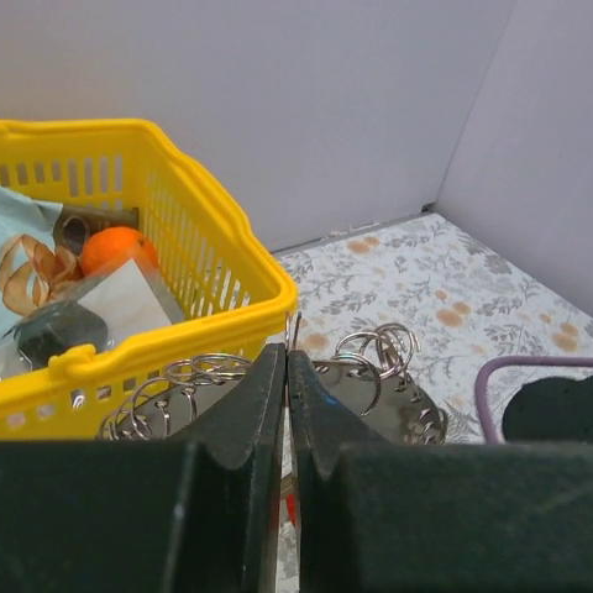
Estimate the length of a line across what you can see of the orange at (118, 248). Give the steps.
Physical size ~ 7.0 cm
Edges: (82, 252), (153, 246)
Apparent size = sqrt((153 - 82)**2 + (252 - 246)**2) = 71 px
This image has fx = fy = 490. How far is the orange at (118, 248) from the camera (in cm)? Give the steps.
Depth = focal length * physical size / apparent size = 490 * 7.0 / 71 = 48.3 cm
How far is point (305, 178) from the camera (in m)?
0.755
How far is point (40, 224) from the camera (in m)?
0.493
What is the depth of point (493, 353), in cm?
68.7
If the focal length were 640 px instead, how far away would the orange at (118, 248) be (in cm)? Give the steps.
Depth = focal length * physical size / apparent size = 640 * 7.0 / 71 = 63.1 cm
